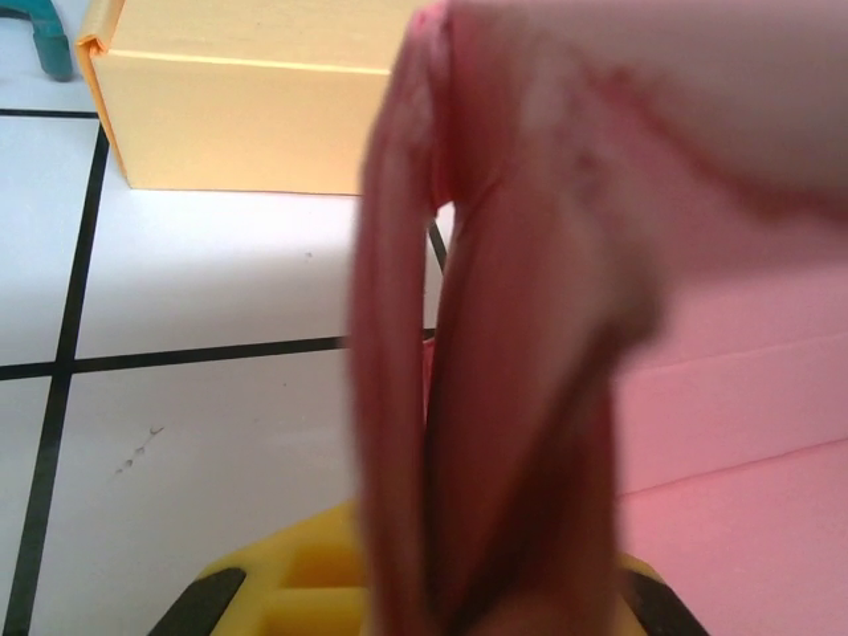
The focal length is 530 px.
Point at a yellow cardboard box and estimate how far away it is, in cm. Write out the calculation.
Location: (245, 93)
Edges: (94, 96), (380, 96)
Size in the image = 380 - 94 = 286 px
Actual size ≈ 7.5 cm
Distance from the camera = focal length * actual size / size in the image = 530 * 7.5 / 286 = 13.9 cm
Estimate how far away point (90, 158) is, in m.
0.160
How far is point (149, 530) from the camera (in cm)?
10.1
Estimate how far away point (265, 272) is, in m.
0.146
